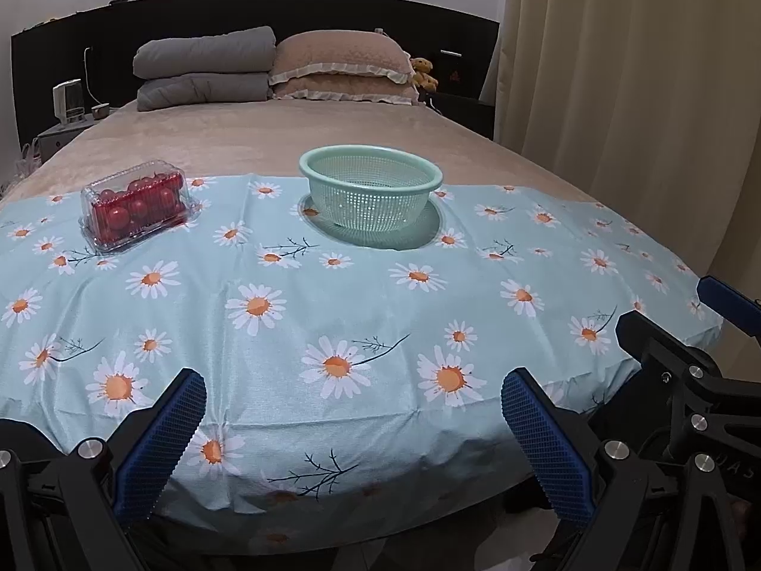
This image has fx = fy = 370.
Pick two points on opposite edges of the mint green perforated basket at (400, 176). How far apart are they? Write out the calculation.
Real span ≈ 15.7 cm
Edges: (310, 184), (428, 193)
Span in pixels = √((428 - 310)² + (193 - 184)²) = 118 px
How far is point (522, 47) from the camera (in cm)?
148.5
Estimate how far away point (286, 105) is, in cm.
134.3
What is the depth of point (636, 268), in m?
0.47
